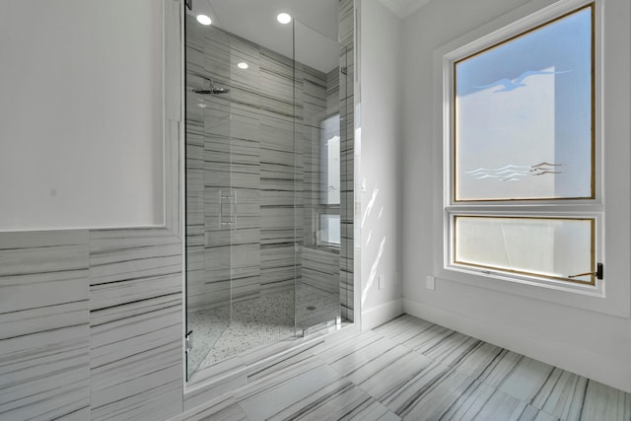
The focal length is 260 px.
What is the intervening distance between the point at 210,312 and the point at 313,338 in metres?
0.76

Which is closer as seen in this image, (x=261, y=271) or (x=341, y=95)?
(x=341, y=95)

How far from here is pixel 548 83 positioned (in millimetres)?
1670

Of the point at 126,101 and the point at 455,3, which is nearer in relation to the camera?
the point at 126,101

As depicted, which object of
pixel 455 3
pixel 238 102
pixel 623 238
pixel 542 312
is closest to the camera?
pixel 623 238

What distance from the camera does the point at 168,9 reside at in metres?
1.25

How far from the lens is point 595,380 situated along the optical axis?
1472 mm

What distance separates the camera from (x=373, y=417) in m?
1.25

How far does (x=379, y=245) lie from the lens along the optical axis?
2.27 m

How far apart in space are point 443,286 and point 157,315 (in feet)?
6.69

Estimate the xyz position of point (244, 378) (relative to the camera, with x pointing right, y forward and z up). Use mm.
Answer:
(-398, 1447, -934)

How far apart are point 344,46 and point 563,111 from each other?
158 centimetres

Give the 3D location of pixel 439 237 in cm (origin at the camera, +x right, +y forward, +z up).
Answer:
(103, 217, -22)

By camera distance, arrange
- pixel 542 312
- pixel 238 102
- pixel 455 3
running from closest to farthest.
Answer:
1. pixel 542 312
2. pixel 455 3
3. pixel 238 102

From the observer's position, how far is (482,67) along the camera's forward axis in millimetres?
1993

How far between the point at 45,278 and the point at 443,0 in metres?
3.10

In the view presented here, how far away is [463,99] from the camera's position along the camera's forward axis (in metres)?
2.10

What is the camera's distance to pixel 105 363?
3.59 feet

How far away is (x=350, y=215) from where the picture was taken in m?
2.10

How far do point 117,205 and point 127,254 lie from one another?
0.73 ft

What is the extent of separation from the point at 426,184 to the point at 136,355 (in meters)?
2.26

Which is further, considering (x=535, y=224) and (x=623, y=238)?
(x=535, y=224)

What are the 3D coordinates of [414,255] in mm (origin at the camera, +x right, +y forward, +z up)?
(903, 2367, -413)
